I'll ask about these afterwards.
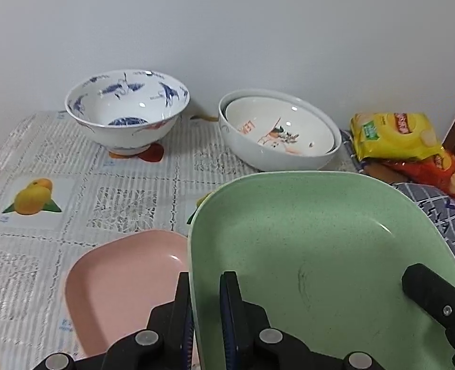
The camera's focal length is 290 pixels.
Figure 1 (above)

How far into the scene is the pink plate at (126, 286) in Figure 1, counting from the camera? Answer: I'd estimate 265 mm.
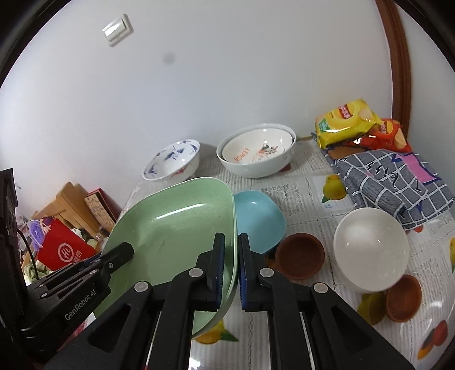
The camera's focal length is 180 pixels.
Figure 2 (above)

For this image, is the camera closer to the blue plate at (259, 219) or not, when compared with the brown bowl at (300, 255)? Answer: Nope.
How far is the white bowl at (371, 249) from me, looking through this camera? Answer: Roughly 203 mm from the viewpoint.
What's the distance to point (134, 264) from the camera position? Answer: 152 mm from the camera.
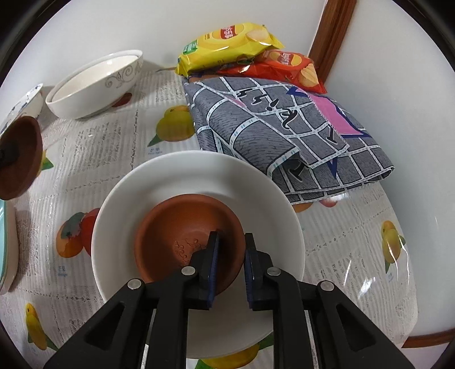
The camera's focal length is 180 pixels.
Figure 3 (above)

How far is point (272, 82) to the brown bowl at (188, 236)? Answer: My estimate is 227 mm.
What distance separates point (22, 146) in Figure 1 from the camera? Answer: It's roughly 386 mm from the lens.
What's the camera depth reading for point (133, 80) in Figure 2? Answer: About 383 mm from the camera.
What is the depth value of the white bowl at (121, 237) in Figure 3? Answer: Its depth is about 89 mm.
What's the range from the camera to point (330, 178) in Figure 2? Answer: 326 mm or so.
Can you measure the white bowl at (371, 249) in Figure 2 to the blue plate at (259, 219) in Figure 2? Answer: Straight line: 212 mm.
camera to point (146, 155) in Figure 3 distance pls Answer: It's about 176 mm away.
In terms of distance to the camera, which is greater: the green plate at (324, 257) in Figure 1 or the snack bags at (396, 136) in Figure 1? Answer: Probably the snack bags.
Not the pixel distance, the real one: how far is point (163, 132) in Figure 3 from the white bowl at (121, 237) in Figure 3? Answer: Estimated: 148 mm.
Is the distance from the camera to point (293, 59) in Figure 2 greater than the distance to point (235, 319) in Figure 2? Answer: Yep.
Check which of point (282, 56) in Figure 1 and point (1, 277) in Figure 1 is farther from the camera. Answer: Farther: point (282, 56) in Figure 1
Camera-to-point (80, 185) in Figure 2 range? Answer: Approximately 670 mm.
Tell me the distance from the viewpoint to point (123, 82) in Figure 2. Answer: I'd estimate 383 mm.
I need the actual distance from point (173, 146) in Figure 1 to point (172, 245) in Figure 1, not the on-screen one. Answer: About 196 mm, straight-line.
